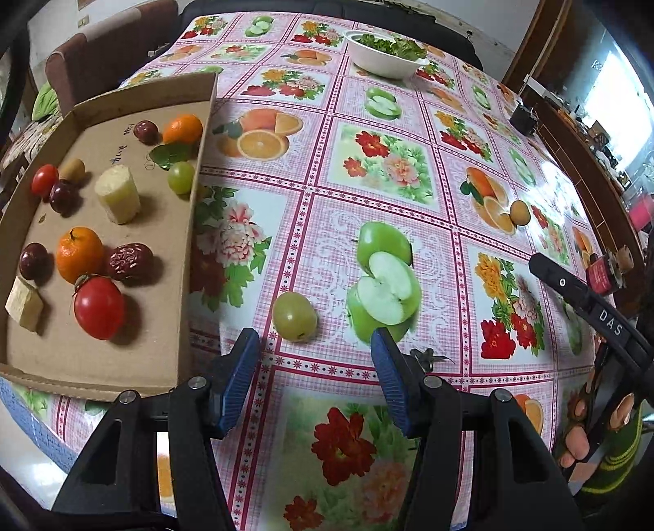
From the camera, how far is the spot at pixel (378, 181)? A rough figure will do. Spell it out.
Eight inches.
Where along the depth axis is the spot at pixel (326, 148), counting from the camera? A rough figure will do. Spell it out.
Eight inches.
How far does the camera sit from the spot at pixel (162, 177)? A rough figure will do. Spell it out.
Six inches.
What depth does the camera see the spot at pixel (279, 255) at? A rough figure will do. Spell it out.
Six inches.
